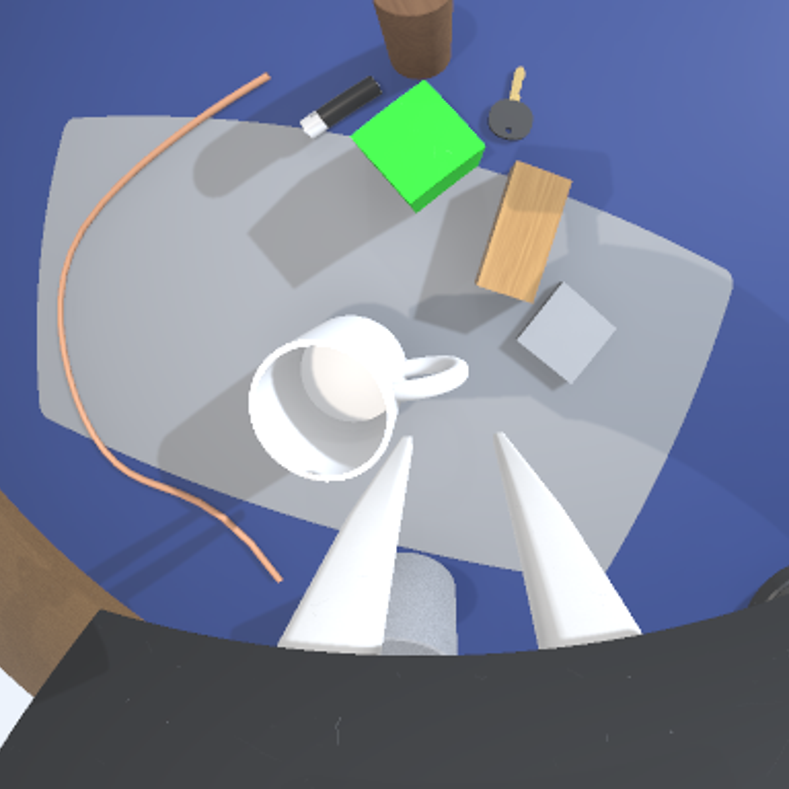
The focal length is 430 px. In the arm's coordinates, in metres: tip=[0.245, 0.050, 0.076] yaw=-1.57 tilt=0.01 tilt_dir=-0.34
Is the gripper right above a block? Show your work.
Block: at (522, 231)
Where the gripper would land: (449, 372)
Offset right in the image ≈ 0.042 m
Offset up in the image ≈ 0.084 m
Image right, in the arm's axes = (cos(yaw), sin(yaw)) = (cos(-1.57), sin(-1.57)) = (0.001, -1.000)
Image up, in the arm's axes = (-sin(yaw), cos(yaw)) = (1.000, 0.001)
Move = offset right · image right + offset up · image up = 0.042 · (0.001, -1.000) + 0.084 · (1.000, 0.001) = (0.084, -0.042) m
Goal = tip + move = (0.245, 0.050) + (0.084, -0.042) = (0.329, 0.008) m
Distance to move = √(0.084² + (-0.042)²) = 0.094 m
Lined up (within 0.02 m)? 0.094 ≥ 0.02, so no
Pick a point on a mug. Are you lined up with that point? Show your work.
Mug: at (340, 397)
Where the gripper would land: (449, 372)
Offset right in the image ≈ -0.070 m
Offset up in the image ≈ -0.013 m
Image right, in the arm's axes = (cos(yaw), sin(yaw)) = (cos(-1.57), sin(-1.57)) = (0.001, -1.000)
Image up, in the arm's axes = (-sin(yaw), cos(yaw)) = (1.000, 0.001)
Move = offset right · image right + offset up · image up = -0.070 · (0.001, -1.000) + (-0.013) · (1.000, 0.001) = (-0.013, 0.070) m
Goal = tip + move = (0.245, 0.050) + (-0.013, 0.070) = (0.232, 0.120) m
Distance to move = √((-0.013)² + 0.070²) = 0.071 m
Lined up (within 0.02 m)? 0.071 ≥ 0.02, so no
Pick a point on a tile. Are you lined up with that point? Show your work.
Tile: at (566, 331)
Where the gripper would land: (449, 372)
Offset right in the image ≈ 0.071 m
Offset up in the image ≈ 0.025 m
Image right, in the arm's axes = (cos(yaw), sin(yaw)) = (cos(-1.57), sin(-1.57)) = (0.001, -1.000)
Image up, in the arm's axes = (-sin(yaw), cos(yaw)) = (1.000, 0.001)
Move = offset right · image right + offset up · image up = 0.071 · (0.001, -1.000) + 0.025 · (1.000, 0.001) = (0.025, -0.071) m
Goal = tip + move = (0.245, 0.050) + (0.025, -0.071) = (0.270, -0.021) m
Distance to move = √(0.025² + (-0.071)²) = 0.075 m
Lined up (within 0.02 m)? 0.075 ≥ 0.02, so no
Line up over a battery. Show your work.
Battery: at (340, 107)
Where the gripper would land: (449, 372)
Offset right in the image ≈ -0.057 m
Offset up in the image ≈ 0.165 m
Image right, in the arm's axes = (cos(yaw), sin(yaw)) = (cos(-1.57), sin(-1.57)) = (0.001, -1.000)
Image up, in the arm's axes = (-sin(yaw), cos(yaw)) = (1.000, 0.001)
Move = offset right · image right + offset up · image up = -0.057 · (0.001, -1.000) + 0.165 · (1.000, 0.001) = (0.165, 0.057) m
Goal = tip + move = (0.245, 0.050) + (0.165, 0.057) = (0.410, 0.107) m
Distance to move = √(0.165² + 0.057²) = 0.175 m
Lined up already (within 0.02 m)? 0.175 ≥ 0.02, so no
